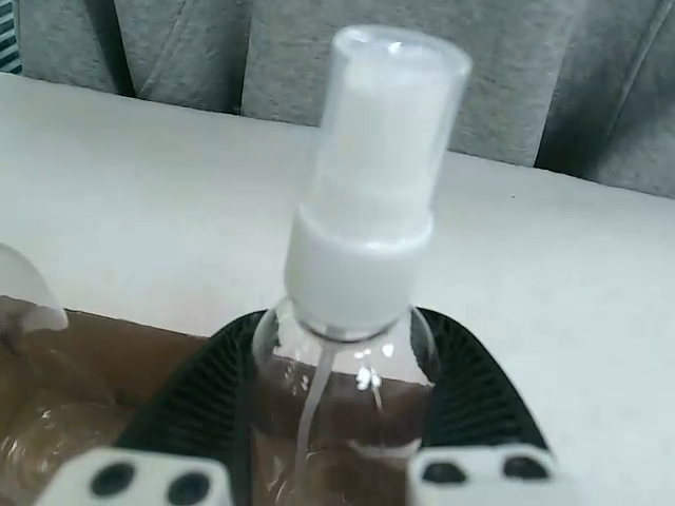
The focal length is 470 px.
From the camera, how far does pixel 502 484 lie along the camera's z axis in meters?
0.072

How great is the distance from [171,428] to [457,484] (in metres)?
0.050

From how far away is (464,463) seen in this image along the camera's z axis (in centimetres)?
7.5

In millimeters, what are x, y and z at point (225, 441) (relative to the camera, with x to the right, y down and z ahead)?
(-22, 35, 88)

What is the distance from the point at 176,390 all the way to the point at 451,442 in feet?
0.175

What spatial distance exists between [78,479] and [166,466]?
0.040 feet

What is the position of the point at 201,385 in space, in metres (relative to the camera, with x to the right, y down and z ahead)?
(-0.029, 0.027, 0.098)

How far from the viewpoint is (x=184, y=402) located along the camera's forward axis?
3.63 inches

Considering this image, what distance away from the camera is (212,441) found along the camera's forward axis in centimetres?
8.7

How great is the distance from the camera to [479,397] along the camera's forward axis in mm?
93

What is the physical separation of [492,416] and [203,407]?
0.055 metres

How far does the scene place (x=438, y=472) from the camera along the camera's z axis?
0.243 ft

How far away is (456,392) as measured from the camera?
0.095 meters

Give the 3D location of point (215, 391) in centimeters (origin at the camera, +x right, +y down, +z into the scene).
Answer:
(-2.7, 2.8, 9.8)

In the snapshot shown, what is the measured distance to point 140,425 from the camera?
0.085m

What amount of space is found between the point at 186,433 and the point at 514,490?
0.183 feet

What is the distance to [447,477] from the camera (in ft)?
0.240
